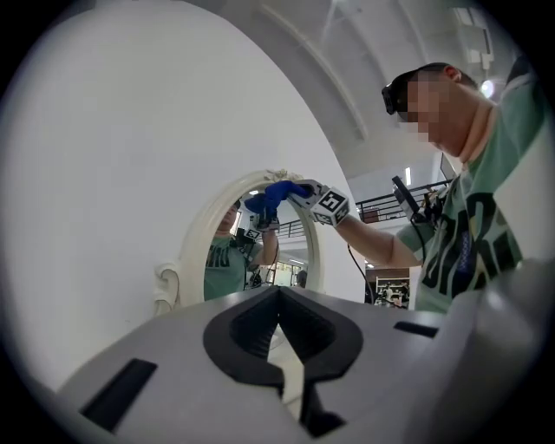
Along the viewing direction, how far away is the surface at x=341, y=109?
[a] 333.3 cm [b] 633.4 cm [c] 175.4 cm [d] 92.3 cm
[a]

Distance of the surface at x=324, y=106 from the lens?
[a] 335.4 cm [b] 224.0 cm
[a]

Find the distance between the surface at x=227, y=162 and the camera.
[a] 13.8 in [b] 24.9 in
[a]

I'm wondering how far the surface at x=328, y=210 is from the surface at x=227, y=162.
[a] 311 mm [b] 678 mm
[a]

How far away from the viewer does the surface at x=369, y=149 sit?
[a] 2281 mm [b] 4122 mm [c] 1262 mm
[b]

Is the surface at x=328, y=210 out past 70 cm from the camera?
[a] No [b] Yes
[a]

